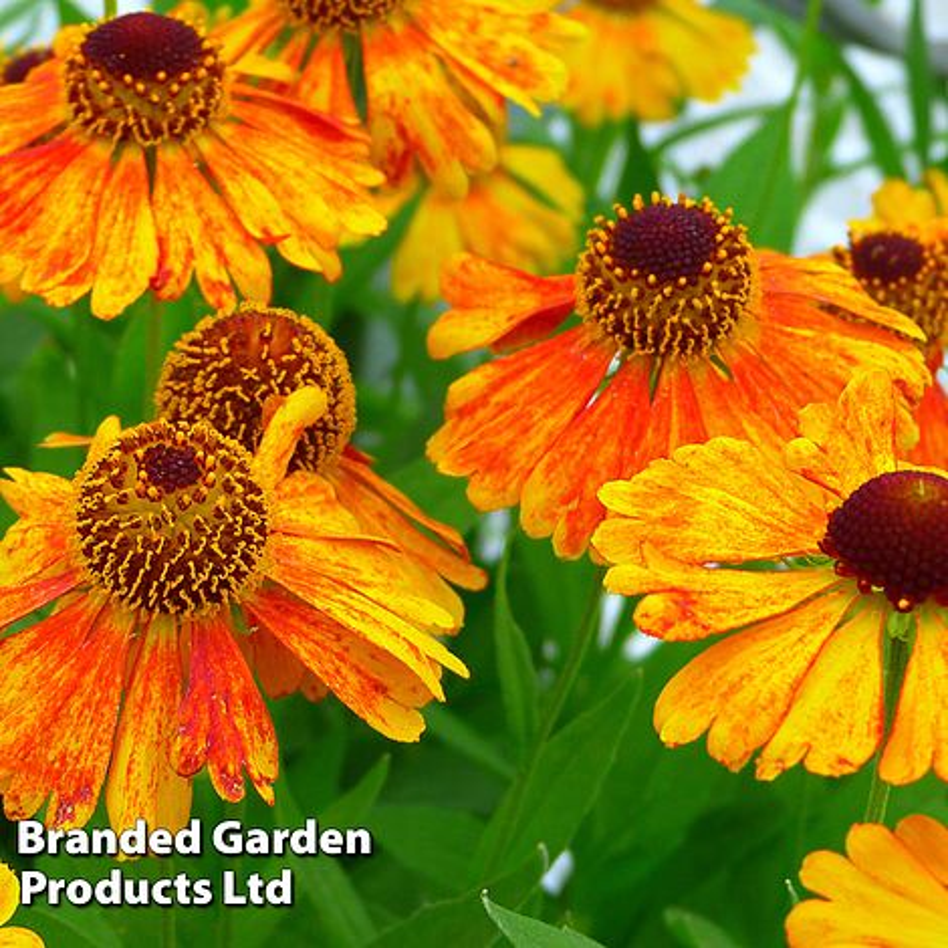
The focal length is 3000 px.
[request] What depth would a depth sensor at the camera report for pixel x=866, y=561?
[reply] ~30.8 centimeters.
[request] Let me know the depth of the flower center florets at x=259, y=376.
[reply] ~34.1 centimeters.
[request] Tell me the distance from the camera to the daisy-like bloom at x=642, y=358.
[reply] ~35.7 centimeters.
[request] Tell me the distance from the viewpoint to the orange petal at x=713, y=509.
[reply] ~31.5 centimeters.
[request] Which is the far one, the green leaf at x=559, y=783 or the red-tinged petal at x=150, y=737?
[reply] The green leaf.
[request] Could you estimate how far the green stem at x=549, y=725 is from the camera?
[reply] ~34.2 centimeters.
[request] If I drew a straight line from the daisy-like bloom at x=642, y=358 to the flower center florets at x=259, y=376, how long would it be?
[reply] ~4.7 centimeters.
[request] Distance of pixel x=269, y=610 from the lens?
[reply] ~31.8 centimeters.
